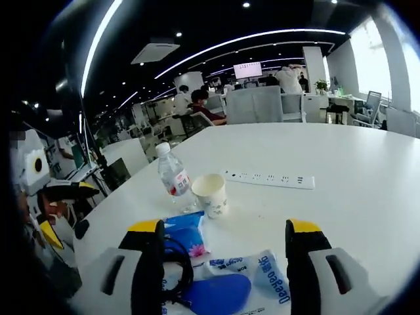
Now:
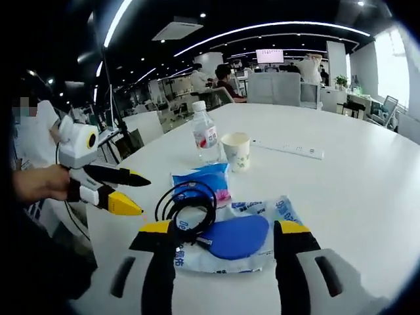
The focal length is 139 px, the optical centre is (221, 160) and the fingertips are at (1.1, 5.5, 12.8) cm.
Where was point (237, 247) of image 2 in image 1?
[217, 307]
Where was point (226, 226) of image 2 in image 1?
[205, 285]
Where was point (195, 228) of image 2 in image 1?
[174, 289]
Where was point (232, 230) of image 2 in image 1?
[211, 291]
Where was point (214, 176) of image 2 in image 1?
[188, 229]
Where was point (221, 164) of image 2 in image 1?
[195, 213]
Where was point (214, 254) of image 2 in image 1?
[196, 312]
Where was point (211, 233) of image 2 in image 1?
[191, 292]
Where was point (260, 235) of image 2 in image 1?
[242, 296]
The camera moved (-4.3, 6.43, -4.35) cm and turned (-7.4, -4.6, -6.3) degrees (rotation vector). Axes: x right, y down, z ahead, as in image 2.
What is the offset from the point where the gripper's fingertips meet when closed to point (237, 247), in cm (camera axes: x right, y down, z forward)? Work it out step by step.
In image 1: (217, 307)
Lens distortion: too large to triangulate
Depth ≈ 18.8 cm
Right of the camera ≈ 2.5 cm
Down from the camera ≈ 13.7 cm
Offset = (right, down, depth) - fingertips = (2.5, 13.7, 18.8) - (1.1, 5.5, 12.8) = (1.4, 8.2, 6.0) cm
Is that point where the fingertips would close? no
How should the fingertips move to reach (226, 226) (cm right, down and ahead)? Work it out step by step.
In image 1: (205, 285)
Lens distortion: too large to triangulate
Depth ≈ 22.6 cm
Right of the camera ≈ 0.8 cm
Down from the camera ≈ 11.6 cm
Offset = (right, down, depth) - fingertips = (0.8, 11.6, 22.6) - (1.1, 5.5, 12.8) = (-0.3, 6.1, 9.8) cm
Is that point where the fingertips would close? no
